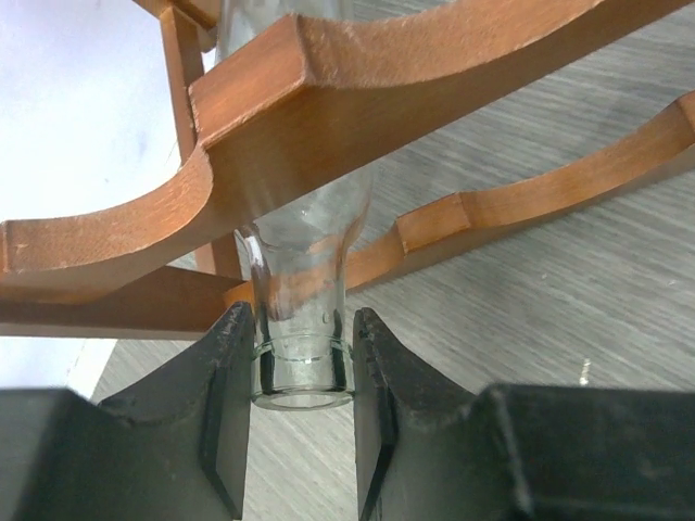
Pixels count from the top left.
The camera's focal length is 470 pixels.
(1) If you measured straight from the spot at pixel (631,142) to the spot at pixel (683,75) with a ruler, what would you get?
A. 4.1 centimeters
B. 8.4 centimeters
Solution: A
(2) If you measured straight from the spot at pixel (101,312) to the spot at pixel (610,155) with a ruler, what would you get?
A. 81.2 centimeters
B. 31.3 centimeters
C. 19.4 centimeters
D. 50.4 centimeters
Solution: C
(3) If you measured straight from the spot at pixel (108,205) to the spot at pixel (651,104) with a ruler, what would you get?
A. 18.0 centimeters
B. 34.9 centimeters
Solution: B
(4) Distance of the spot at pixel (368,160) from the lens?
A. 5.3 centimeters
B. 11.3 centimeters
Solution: B
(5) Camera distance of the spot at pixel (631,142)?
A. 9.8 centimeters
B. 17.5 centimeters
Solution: B
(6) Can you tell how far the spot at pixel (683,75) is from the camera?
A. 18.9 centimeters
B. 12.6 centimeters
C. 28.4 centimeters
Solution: A
